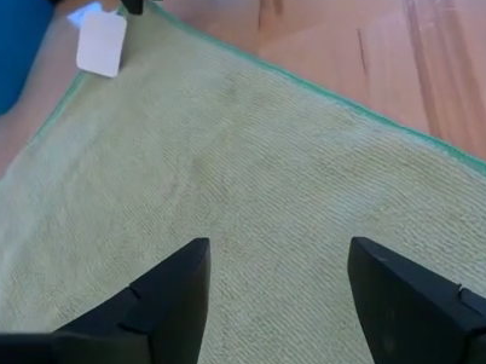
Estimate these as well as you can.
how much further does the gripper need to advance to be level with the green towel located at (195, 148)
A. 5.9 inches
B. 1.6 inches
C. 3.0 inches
A
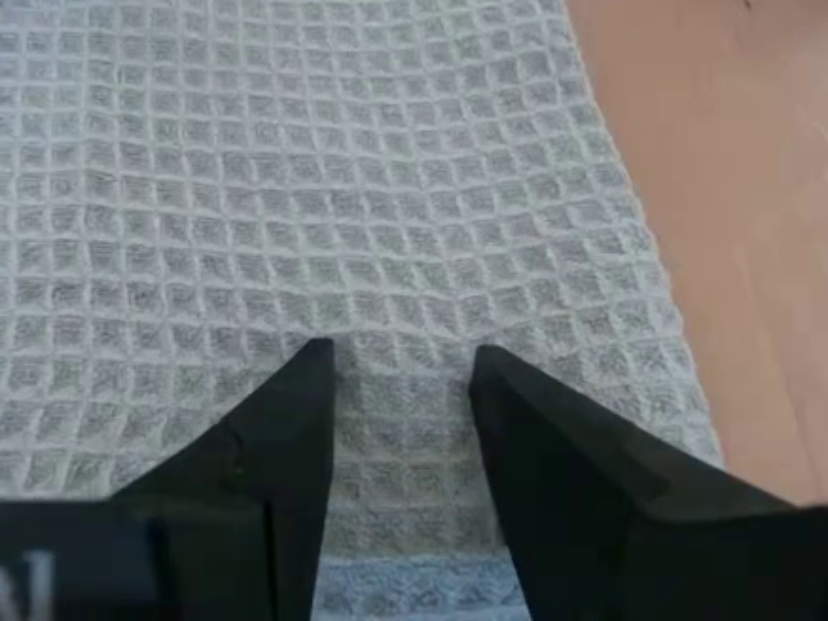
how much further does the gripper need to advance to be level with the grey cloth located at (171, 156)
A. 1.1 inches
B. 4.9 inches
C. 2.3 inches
A
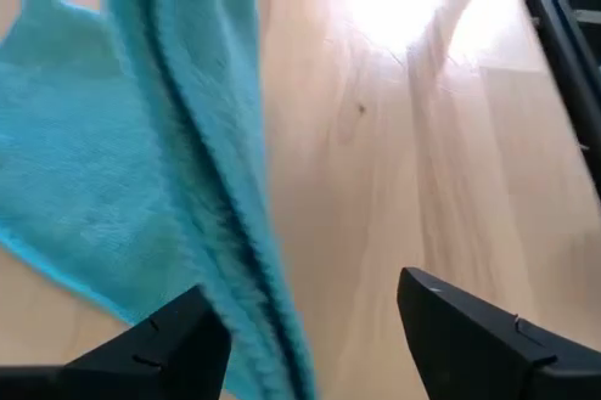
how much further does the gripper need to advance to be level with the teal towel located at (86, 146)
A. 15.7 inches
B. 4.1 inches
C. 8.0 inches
B
